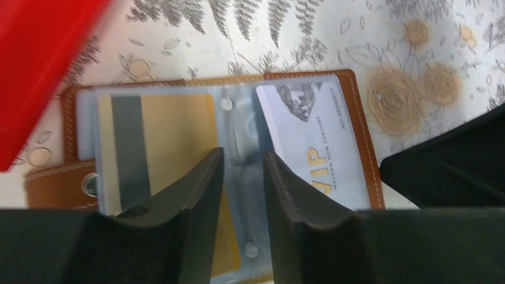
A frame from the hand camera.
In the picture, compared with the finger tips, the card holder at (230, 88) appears higher.
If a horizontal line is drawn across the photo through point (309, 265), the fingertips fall above it.
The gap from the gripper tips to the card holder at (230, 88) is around 39 mm.
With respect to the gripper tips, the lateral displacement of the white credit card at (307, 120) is 34 mm right.
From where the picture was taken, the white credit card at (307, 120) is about 164 mm away.
